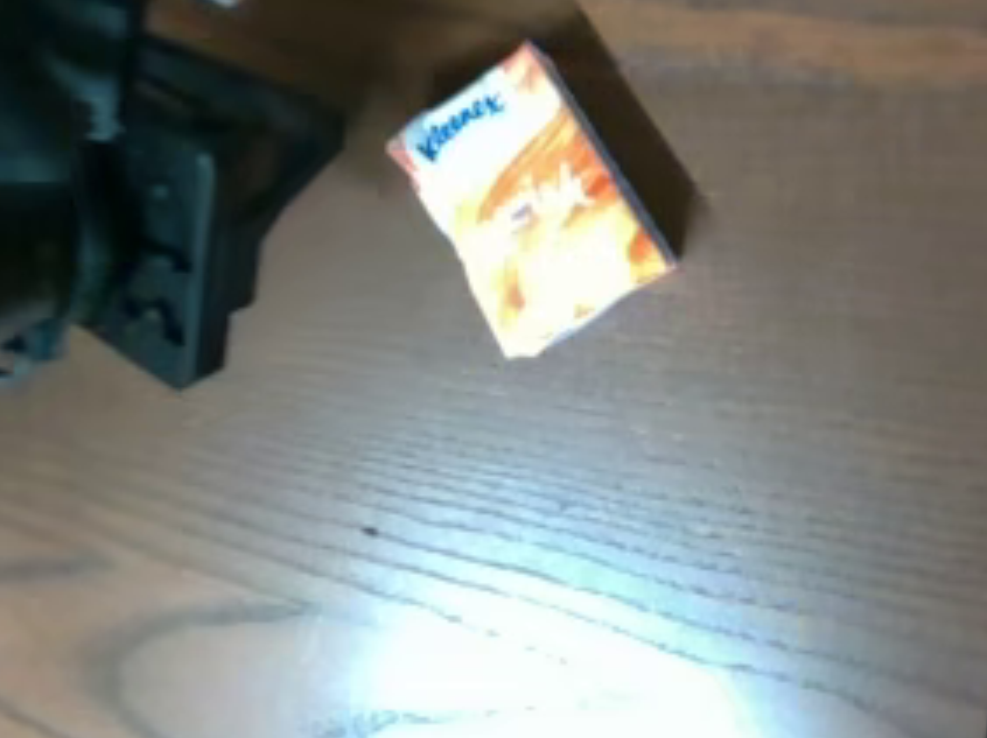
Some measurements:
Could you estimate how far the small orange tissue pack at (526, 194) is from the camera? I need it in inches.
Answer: roughly 12.1 inches
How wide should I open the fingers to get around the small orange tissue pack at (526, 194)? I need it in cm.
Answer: roughly 4.8 centimeters
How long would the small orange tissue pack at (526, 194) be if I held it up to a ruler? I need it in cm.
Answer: roughly 7.0 centimeters
